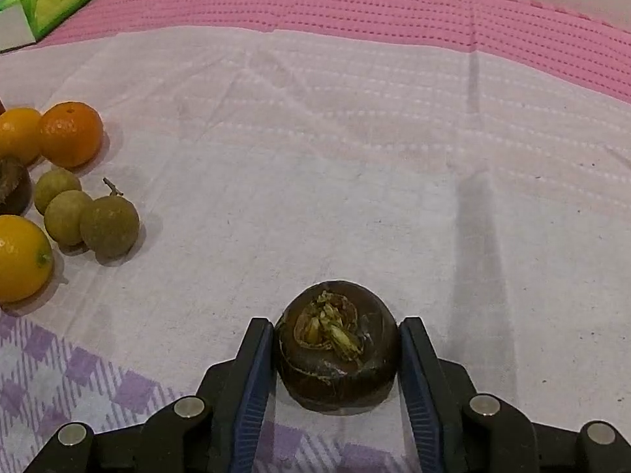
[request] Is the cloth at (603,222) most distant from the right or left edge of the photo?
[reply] Left
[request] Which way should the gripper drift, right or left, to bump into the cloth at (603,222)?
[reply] Right
